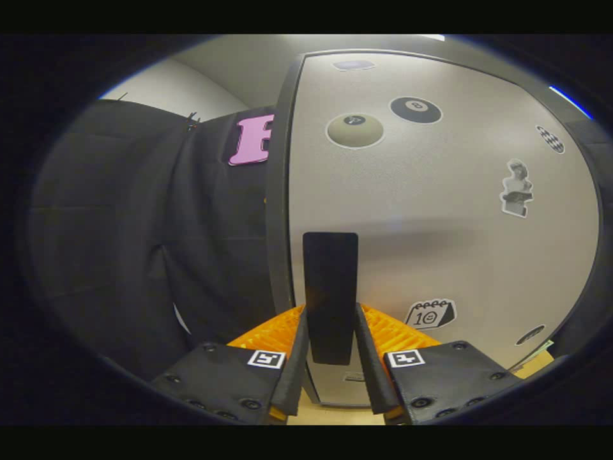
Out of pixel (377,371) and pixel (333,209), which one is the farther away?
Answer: pixel (333,209)
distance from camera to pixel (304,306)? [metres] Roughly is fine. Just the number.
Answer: 0.14
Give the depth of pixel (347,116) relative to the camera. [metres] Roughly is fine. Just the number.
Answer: 0.14
